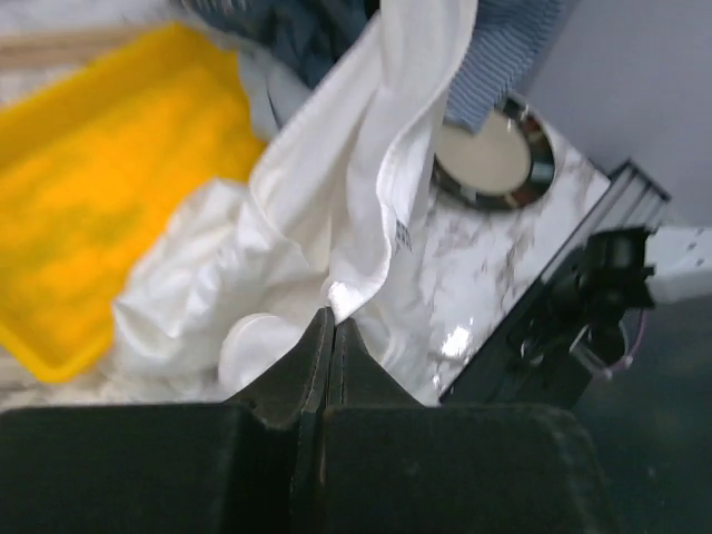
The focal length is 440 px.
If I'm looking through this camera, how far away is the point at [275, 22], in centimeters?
46.5 centimeters
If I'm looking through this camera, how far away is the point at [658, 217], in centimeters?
68.2 centimeters
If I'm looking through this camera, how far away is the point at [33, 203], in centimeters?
44.8 centimeters
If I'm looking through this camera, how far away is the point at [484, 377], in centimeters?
50.8 centimeters
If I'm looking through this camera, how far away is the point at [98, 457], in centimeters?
3.1 centimeters
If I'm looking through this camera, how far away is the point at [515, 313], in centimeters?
55.1 centimeters
